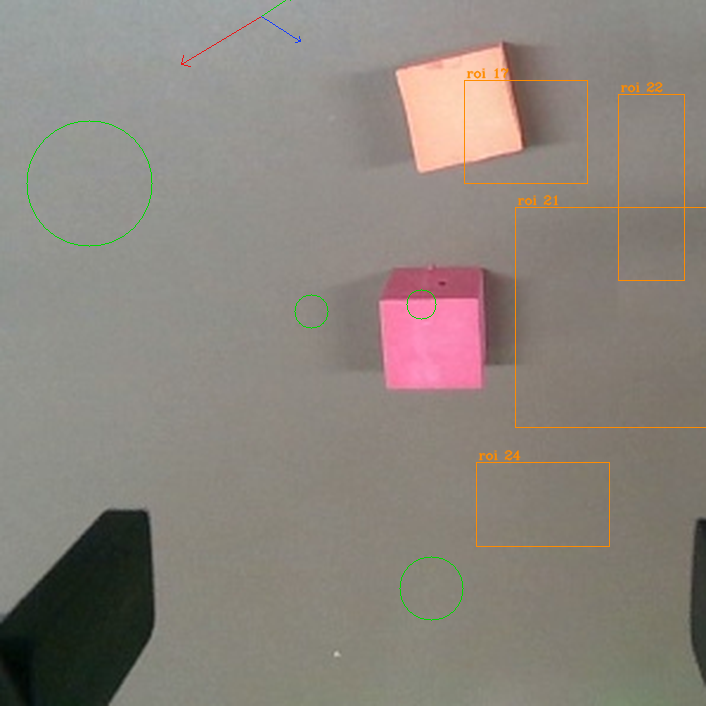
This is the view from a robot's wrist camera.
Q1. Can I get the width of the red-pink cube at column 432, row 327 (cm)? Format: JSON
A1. {"result_cm": 6.3}

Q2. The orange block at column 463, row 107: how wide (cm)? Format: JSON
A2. {"result_cm": 6.3}

